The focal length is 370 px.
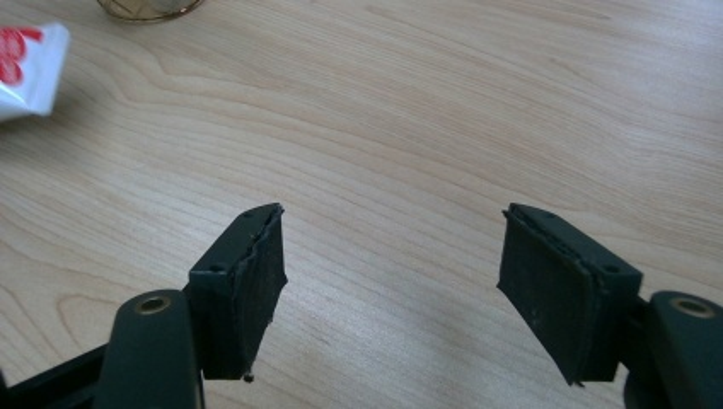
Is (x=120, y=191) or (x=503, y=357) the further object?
(x=120, y=191)

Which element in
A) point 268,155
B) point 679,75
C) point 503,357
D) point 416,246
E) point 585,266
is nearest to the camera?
point 585,266

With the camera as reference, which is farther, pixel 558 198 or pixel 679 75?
pixel 679 75

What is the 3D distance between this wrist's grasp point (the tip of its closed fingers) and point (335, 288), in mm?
42

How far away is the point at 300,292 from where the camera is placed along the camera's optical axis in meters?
0.14

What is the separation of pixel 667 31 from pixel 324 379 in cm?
27.6

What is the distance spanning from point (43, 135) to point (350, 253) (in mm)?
164

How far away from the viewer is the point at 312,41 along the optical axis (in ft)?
0.72

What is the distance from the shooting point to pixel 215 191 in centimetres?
16.3

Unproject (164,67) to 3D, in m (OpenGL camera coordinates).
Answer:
(-0.110, 0.077, -0.207)

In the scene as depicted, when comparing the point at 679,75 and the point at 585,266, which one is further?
the point at 679,75

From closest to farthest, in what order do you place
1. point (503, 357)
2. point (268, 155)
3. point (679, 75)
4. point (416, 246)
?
point (503, 357), point (416, 246), point (268, 155), point (679, 75)

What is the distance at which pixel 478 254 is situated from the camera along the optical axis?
0.485ft

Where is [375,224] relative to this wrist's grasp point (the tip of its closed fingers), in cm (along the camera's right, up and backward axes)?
(-0.2, -0.2, -4.3)

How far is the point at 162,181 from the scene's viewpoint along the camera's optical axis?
0.17m

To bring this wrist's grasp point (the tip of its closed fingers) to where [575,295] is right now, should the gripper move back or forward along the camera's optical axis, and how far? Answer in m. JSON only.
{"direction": "back", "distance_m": 0.042}

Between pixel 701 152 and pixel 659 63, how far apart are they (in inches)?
2.55

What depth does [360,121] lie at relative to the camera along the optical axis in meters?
0.18

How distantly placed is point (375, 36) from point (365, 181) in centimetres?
10.6

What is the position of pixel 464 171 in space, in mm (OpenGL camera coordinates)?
(47, 15, -169)

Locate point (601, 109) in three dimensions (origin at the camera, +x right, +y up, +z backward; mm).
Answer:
(124, 49, -190)

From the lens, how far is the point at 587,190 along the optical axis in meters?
0.16

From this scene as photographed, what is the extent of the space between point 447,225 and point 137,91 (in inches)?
6.92

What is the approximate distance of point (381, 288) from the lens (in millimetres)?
141

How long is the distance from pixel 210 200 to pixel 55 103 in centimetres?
11.2

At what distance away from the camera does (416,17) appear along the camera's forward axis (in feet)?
0.76

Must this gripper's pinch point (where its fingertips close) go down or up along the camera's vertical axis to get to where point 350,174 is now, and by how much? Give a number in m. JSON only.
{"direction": "up", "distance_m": 0.020}
